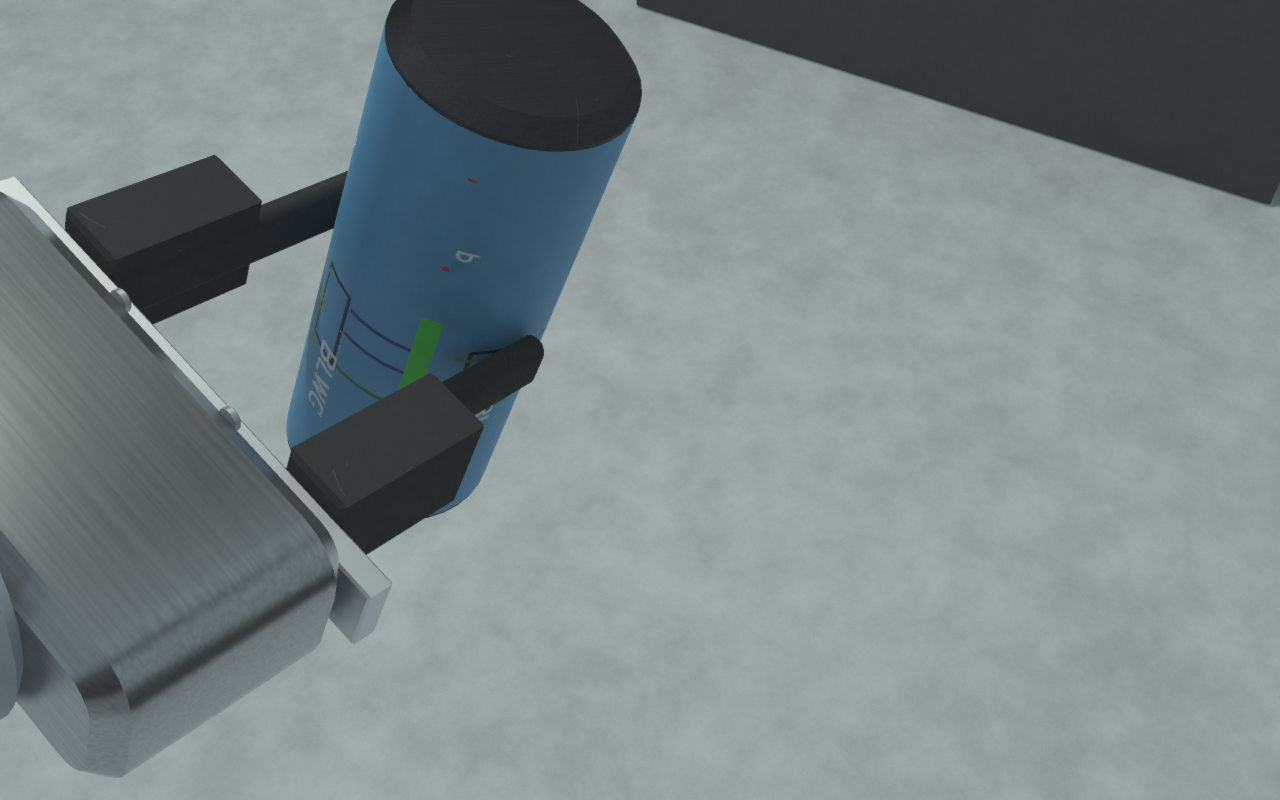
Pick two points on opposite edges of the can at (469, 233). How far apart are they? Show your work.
Physical span: about 5.1 cm
Endpoints: (340, 201), (574, 259)
Apparent span = sqrt((574 - 340)^2 + (259 - 201)^2) = 241 px
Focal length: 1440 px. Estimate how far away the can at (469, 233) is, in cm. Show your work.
Depth = focal length * physical span / apparent span = 1440 * 5.1 / 241 = 30.5 cm
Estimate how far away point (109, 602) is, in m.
0.233
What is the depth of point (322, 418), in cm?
34.4
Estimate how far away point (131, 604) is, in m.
0.234
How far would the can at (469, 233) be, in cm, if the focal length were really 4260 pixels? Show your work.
Depth = focal length * physical span / apparent span = 4260 * 5.1 / 241 = 90.1 cm
